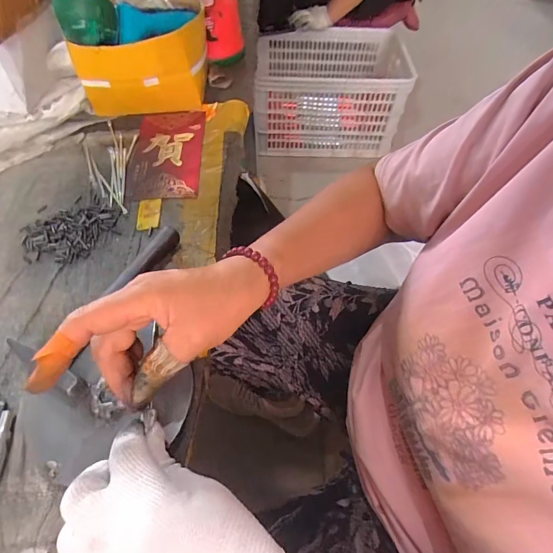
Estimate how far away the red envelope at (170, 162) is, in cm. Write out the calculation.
Edge pixels: (166, 113), (166, 198)
Physical size: about 10.9 cm
Size in the image = 198 - 113 = 85 px
Focal length: about 360 px
Depth = focal length * physical size / size in the image = 360 * 10.9 / 85 = 46.2 cm
